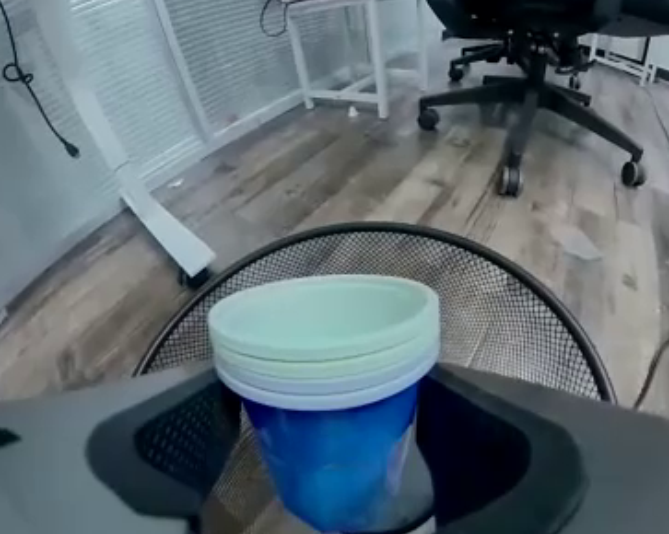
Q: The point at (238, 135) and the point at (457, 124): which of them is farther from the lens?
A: The point at (238, 135), it's more distant.
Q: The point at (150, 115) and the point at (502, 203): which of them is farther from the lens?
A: The point at (150, 115), it's more distant.
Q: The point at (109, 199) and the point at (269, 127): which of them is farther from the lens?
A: The point at (269, 127), it's more distant.
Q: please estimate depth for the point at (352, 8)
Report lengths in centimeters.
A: 106.5 centimetres, roughly.
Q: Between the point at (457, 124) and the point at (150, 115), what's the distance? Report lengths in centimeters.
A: Approximately 101.1 centimetres.
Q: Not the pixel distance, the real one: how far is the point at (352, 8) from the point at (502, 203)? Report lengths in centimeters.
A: ~133.1 centimetres
